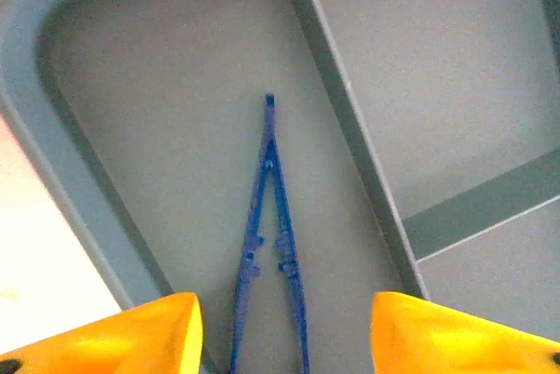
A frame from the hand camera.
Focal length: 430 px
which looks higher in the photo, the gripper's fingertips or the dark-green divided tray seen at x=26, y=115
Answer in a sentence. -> In the photo, the dark-green divided tray seen at x=26, y=115 appears higher than the gripper's fingertips.
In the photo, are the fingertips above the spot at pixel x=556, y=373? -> Yep.
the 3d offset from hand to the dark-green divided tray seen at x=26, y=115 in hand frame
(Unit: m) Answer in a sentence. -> The gripper-frame move from the fingertips to the dark-green divided tray seen at x=26, y=115 is 0.060 m to the left, 0.039 m up and 0.022 m forward.
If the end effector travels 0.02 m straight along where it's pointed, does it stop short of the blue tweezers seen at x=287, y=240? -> Yep
